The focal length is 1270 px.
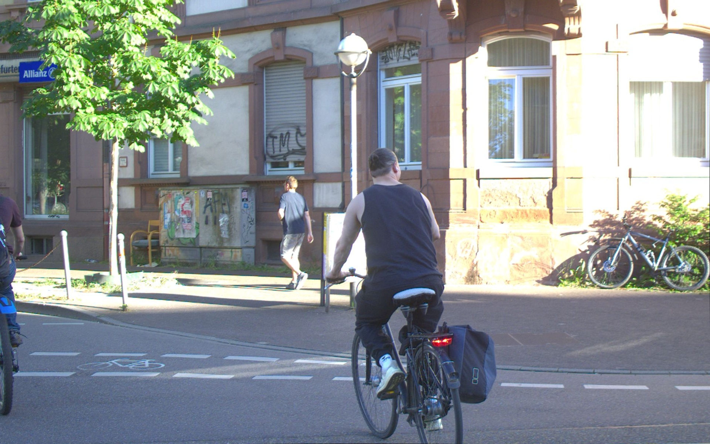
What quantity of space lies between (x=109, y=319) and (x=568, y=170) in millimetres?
7085

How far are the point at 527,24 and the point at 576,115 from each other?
154 centimetres

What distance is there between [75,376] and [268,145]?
12.4m

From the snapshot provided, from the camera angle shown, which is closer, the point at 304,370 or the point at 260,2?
the point at 304,370

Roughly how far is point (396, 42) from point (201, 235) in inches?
226

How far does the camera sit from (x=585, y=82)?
18.7 metres

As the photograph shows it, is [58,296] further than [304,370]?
Yes

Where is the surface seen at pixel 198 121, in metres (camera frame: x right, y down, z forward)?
(-2.51, -1.55, 20.65)

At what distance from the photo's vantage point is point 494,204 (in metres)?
19.2

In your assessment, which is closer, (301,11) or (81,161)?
(301,11)

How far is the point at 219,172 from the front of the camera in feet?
79.8

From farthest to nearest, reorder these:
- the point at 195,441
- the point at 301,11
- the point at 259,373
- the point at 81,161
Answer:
1. the point at 81,161
2. the point at 301,11
3. the point at 259,373
4. the point at 195,441

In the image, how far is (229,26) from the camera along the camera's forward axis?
24040 millimetres

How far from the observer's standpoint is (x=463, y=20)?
18.5m

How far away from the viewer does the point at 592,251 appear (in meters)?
18.6

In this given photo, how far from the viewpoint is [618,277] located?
1847 centimetres

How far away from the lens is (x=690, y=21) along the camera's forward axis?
1886 cm

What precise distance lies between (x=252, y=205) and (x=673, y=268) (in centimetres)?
809

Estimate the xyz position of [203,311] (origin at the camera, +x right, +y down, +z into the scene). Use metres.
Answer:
(-2.02, 1.27, 17.19)

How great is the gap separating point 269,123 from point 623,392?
13426mm

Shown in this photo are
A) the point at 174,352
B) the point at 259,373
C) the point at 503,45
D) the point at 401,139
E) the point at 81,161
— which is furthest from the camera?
the point at 81,161

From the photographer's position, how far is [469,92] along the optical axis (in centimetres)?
1924

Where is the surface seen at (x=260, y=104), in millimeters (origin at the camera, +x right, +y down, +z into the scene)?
(-1716, -2084, 23546)
